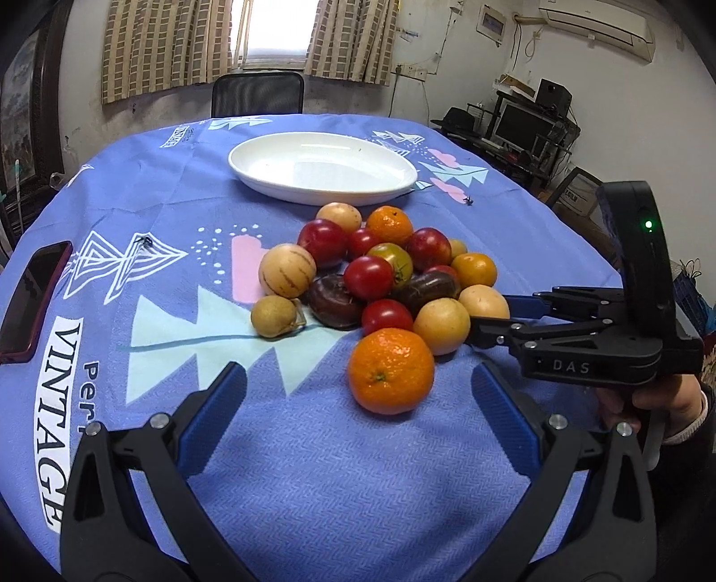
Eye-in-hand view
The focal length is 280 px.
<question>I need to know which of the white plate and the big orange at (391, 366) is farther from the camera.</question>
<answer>The white plate</answer>
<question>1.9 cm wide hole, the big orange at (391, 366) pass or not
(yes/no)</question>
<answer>No</answer>
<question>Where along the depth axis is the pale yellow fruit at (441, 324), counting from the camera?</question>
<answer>15.8 cm</answer>
